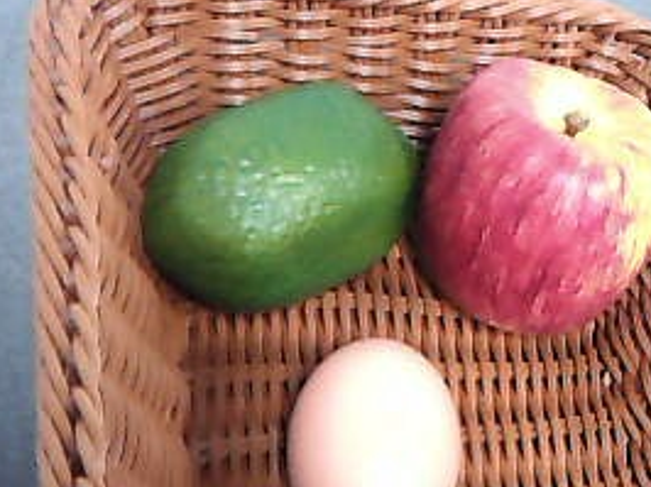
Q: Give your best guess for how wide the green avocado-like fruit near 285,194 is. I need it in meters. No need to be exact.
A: 0.05 meters
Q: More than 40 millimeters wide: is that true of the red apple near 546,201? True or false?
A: true
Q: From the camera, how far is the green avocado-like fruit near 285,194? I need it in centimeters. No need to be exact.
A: 28 centimeters
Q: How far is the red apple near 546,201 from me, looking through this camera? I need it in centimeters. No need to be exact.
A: 29 centimeters
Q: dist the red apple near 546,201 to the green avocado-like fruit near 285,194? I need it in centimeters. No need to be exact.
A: 7 centimeters
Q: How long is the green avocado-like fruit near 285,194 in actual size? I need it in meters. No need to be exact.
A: 0.08 meters
